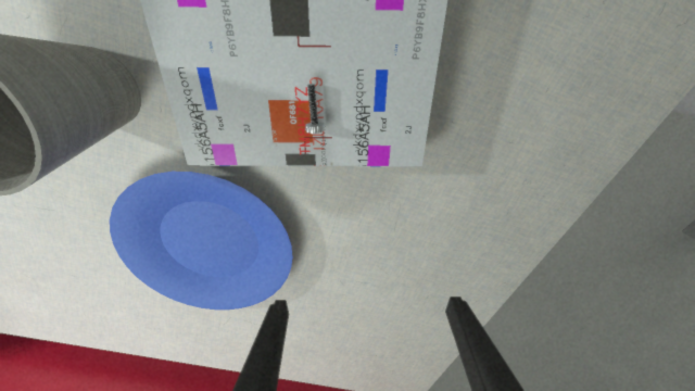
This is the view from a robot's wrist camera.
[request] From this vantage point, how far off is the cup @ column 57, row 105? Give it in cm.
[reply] 16.1
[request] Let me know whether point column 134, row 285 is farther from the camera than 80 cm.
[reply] no
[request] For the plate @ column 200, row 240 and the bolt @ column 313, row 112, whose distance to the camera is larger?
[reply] plate
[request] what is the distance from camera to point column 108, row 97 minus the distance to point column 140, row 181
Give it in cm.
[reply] -6.0
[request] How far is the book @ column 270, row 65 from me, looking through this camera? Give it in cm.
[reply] 20.2
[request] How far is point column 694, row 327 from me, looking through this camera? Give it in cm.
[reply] 147.4
